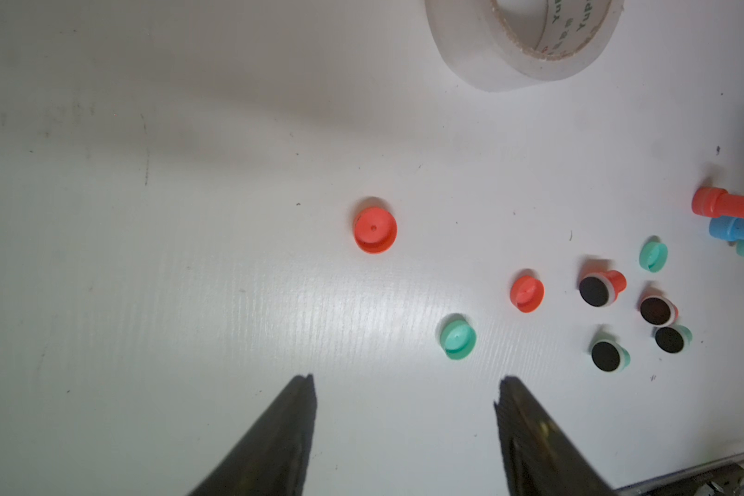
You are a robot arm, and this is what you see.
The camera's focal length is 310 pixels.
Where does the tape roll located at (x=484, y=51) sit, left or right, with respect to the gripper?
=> right
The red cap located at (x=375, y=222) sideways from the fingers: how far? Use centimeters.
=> 1.9 cm to the left
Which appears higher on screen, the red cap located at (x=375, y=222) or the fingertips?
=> the red cap located at (x=375, y=222)
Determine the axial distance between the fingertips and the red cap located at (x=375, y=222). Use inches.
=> approx. 4.1 in
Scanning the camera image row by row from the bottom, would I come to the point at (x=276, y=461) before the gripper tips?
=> yes
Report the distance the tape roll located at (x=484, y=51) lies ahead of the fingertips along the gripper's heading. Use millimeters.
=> approx. 110 mm
